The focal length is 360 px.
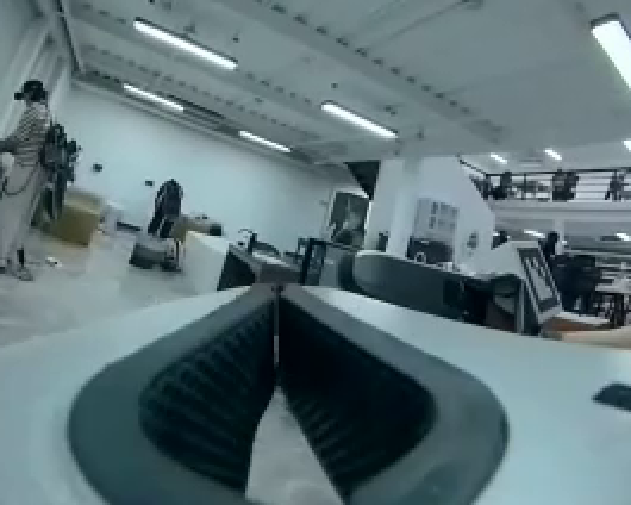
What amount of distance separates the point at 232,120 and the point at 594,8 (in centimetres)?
411.2

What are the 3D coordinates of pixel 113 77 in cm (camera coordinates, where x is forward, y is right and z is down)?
(388.2, -268.7, -215.1)

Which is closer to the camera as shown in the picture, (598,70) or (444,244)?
(598,70)

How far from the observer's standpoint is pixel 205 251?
13.373 feet

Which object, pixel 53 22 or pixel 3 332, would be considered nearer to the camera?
pixel 3 332

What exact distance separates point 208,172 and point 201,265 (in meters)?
1.408

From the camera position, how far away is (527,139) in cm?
401.6

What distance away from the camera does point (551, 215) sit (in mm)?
5165

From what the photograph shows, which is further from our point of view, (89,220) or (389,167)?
(389,167)

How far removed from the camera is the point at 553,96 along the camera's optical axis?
10.031 ft

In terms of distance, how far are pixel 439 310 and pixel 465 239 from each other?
6.791m

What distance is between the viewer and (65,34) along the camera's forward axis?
10.844 ft

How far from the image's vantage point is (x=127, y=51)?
367.5 cm

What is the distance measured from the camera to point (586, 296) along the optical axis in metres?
2.668

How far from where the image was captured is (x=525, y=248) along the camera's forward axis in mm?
288

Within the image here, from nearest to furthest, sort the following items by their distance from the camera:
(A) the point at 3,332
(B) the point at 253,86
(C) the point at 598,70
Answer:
(A) the point at 3,332 → (C) the point at 598,70 → (B) the point at 253,86

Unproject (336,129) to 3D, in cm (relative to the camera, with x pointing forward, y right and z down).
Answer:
(457.7, 30.8, -158.1)

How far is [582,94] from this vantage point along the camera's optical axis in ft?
9.446

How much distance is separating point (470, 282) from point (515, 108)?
417.9 cm

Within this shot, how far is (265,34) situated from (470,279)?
353.0 cm

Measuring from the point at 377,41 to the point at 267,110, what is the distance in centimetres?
208.6

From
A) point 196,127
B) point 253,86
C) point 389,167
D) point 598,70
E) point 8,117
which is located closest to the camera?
point 598,70

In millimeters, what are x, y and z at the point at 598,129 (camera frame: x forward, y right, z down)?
(3523, 3303, -1120)
